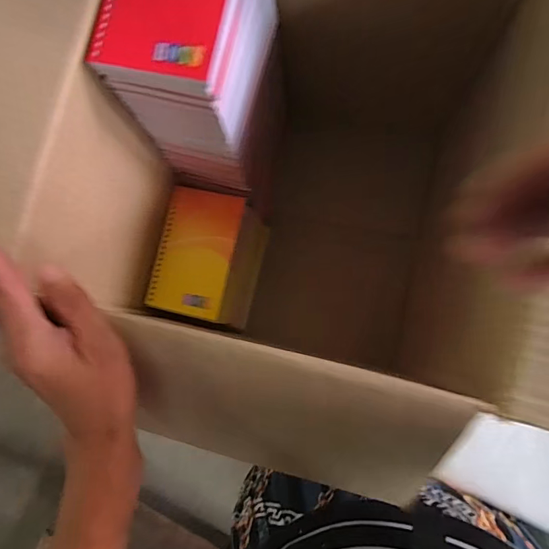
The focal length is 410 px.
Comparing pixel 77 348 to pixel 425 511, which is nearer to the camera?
pixel 77 348

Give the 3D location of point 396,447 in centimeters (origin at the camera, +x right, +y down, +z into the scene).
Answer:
(7.4, 10.7, 25.2)

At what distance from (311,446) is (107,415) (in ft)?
0.446

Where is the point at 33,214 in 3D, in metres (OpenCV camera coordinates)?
(-0.151, -0.037, 0.256)

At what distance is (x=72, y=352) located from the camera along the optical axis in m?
0.217

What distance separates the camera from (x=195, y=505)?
1.262 meters

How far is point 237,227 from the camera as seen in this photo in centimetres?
43.3

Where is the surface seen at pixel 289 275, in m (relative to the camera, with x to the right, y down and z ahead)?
(0.017, 0.003, 0.534)

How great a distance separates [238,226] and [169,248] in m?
0.077

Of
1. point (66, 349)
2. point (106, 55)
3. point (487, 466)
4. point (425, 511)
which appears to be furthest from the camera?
point (487, 466)

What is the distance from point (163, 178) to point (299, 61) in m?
0.198

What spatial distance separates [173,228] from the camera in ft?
1.446

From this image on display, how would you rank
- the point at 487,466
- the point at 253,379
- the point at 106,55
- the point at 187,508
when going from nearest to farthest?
the point at 253,379 < the point at 106,55 < the point at 487,466 < the point at 187,508

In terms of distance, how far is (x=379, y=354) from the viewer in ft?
1.632

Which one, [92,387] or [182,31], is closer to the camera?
[92,387]

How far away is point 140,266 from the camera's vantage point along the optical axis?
0.419 m

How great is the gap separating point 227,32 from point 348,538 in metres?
0.383

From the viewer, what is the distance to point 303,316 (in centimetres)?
52.7

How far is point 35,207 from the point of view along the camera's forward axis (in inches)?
10.10

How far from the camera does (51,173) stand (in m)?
0.264

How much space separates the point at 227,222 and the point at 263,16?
18.2cm

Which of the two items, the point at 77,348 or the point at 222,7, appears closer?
the point at 77,348

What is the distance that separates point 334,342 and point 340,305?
0.153ft
